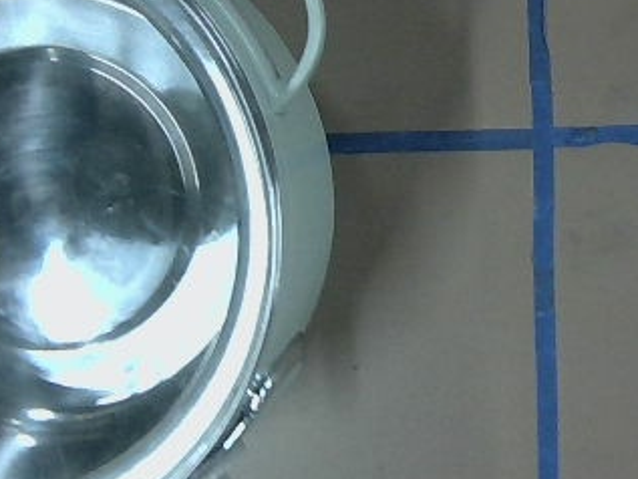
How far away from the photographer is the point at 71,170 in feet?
1.39

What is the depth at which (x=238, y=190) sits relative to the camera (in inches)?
13.04

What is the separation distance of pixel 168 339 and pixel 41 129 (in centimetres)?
10.8

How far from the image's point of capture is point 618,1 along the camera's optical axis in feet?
1.36

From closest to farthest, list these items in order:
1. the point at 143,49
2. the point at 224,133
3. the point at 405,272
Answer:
the point at 224,133, the point at 143,49, the point at 405,272

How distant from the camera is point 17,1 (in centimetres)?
39.2

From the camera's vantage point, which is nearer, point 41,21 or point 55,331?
point 41,21

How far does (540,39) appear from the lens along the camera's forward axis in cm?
42.3

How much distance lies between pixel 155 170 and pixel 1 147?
7.0 cm

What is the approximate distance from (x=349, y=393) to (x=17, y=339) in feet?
0.50

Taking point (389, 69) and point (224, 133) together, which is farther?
point (389, 69)

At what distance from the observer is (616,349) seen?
0.44m

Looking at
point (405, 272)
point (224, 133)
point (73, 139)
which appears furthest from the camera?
point (405, 272)

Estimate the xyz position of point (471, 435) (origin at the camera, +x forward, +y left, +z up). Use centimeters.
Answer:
(45.6, -7.4, -9.5)

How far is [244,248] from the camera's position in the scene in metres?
0.33

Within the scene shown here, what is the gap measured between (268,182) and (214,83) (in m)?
0.04

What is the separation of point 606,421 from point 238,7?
26.4 cm

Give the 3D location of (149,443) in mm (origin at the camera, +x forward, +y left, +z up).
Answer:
(352, 60, -73)

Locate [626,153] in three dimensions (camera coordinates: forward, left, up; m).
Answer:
(0.426, -0.145, 0.040)

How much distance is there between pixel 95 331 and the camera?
1.405 feet

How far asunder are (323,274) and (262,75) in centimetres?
11.7

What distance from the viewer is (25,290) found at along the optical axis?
434 mm

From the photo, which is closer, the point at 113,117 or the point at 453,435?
the point at 113,117
